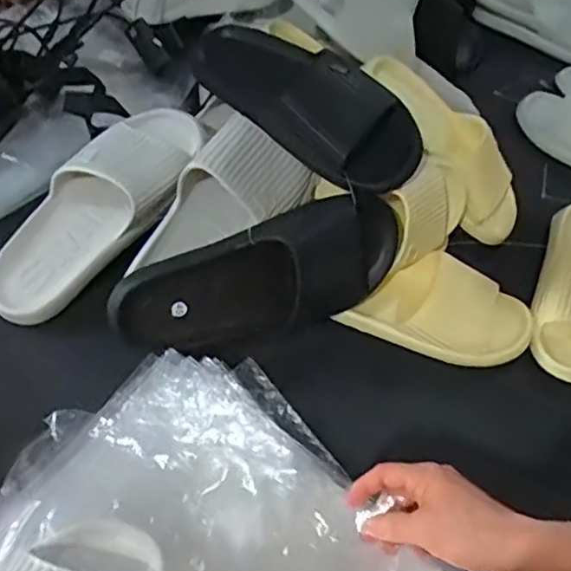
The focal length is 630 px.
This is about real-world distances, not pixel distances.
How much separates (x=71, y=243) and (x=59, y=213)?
0.123ft

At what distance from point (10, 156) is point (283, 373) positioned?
42.3cm

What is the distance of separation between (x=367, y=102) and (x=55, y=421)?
1.332ft

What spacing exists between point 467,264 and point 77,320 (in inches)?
16.18

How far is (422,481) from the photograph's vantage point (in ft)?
1.457

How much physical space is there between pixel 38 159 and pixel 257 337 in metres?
0.359

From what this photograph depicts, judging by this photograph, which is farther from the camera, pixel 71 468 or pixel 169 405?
pixel 169 405

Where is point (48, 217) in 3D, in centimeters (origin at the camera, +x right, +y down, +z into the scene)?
(-24.8, -7.2, 65.8)

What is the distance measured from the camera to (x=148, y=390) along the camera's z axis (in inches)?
21.42

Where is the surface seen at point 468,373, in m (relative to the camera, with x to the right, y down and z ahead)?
(0.183, 0.089, 0.633)

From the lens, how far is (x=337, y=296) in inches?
23.28

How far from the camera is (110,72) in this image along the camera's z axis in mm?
879

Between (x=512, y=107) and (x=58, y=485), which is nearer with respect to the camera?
(x=58, y=485)

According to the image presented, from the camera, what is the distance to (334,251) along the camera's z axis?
22.73 inches

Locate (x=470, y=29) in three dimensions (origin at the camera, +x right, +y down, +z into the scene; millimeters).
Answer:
(321, -443, 1093)

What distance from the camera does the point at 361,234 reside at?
0.599 metres

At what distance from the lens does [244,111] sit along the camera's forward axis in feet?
2.151

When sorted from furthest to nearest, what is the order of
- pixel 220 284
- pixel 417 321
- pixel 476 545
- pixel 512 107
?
pixel 512 107 → pixel 417 321 → pixel 220 284 → pixel 476 545

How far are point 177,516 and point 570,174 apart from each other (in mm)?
694

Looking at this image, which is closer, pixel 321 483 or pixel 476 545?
pixel 476 545

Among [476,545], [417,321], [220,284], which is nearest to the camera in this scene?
[476,545]

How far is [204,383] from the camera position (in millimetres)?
545

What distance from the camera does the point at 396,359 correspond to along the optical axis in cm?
63.7
